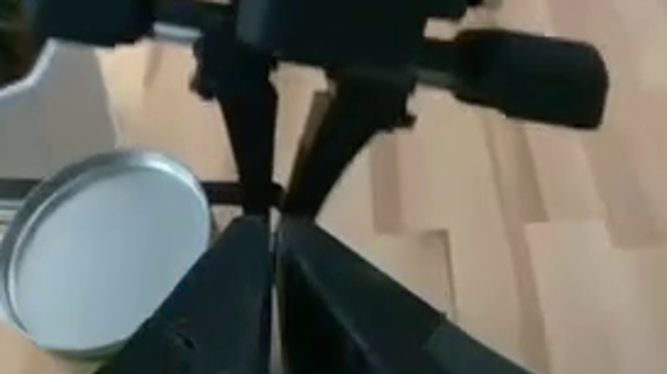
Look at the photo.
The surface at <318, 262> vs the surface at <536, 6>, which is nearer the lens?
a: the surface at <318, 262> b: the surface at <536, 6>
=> a: the surface at <318, 262>
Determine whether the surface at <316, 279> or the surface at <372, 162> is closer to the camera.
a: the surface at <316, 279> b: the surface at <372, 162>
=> a: the surface at <316, 279>
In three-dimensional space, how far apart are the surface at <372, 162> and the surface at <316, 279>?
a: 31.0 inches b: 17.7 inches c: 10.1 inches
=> b: 17.7 inches
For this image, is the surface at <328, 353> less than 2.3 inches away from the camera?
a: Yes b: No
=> b: No
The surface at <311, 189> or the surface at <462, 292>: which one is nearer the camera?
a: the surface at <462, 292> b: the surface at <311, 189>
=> b: the surface at <311, 189>
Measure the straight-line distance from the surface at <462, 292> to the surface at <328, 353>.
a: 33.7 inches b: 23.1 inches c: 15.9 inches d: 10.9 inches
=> c: 15.9 inches
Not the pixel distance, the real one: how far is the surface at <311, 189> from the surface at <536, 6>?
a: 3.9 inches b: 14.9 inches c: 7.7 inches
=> b: 14.9 inches
